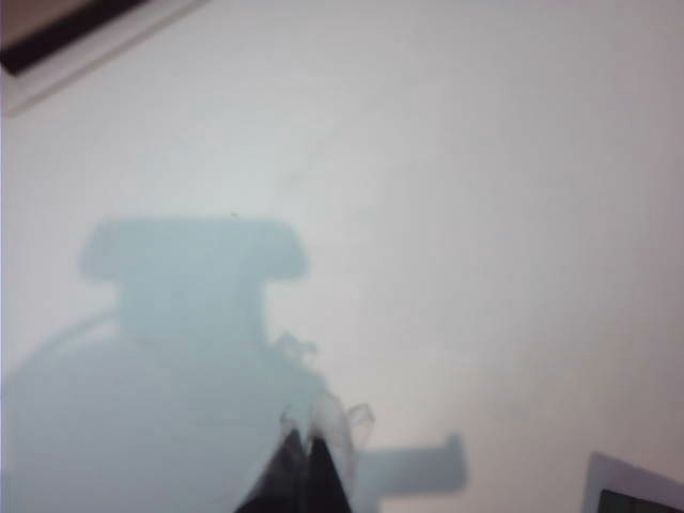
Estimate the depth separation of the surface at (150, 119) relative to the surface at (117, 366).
1.1in
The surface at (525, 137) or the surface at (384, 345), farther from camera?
the surface at (525, 137)
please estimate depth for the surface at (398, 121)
8.8in
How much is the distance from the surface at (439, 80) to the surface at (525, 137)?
1.9in
